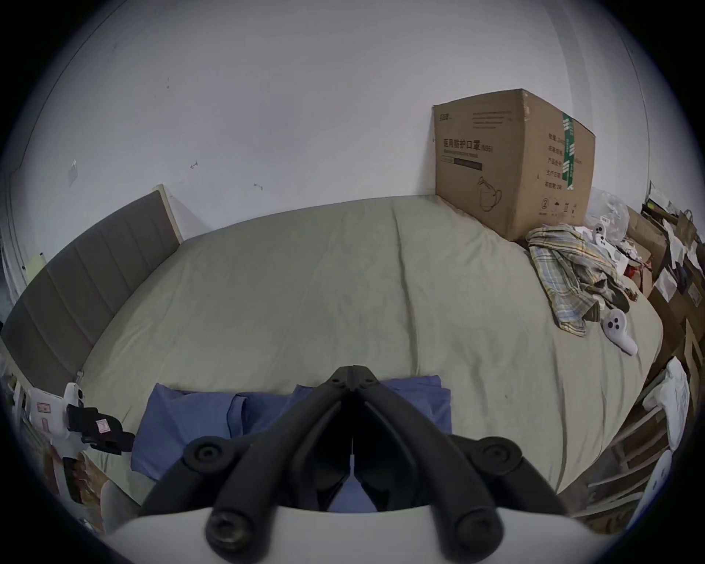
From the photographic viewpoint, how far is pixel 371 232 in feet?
2.112

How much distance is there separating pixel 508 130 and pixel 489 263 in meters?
0.433

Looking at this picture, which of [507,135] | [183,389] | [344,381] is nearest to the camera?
[344,381]

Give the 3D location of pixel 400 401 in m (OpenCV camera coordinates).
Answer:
(0.019, 0.048, 0.074)

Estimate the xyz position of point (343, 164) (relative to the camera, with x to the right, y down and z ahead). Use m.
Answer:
(-0.045, -0.569, 0.903)

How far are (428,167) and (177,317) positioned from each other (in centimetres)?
121.5

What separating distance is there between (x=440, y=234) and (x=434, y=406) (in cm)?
51.8

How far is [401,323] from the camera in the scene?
33.5 centimetres

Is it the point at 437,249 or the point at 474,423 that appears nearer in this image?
the point at 474,423

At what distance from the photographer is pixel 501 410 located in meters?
0.190

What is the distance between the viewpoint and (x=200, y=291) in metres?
0.481

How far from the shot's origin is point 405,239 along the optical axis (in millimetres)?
580

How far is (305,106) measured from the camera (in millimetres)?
714

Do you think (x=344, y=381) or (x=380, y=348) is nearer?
(x=344, y=381)

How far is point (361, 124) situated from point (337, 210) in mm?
445

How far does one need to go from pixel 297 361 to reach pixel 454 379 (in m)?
0.227

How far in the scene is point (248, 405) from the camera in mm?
224

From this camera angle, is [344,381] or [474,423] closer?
[344,381]

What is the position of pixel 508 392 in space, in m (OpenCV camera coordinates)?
(0.214, 0.151, 0.206)

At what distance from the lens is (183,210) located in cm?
88.5

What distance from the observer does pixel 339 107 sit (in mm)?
736

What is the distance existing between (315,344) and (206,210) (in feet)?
3.518

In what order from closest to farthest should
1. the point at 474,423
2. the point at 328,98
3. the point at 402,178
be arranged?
the point at 474,423, the point at 328,98, the point at 402,178
